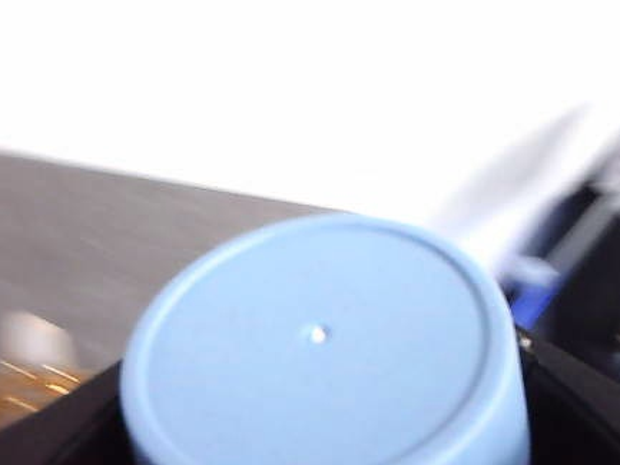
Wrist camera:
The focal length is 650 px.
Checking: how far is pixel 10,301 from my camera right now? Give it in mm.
545
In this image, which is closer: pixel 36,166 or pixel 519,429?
pixel 519,429
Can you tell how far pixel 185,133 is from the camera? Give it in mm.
775
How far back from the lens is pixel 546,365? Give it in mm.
94
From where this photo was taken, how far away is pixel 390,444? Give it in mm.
77
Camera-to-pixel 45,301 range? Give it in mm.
565
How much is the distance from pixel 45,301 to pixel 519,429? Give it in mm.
540
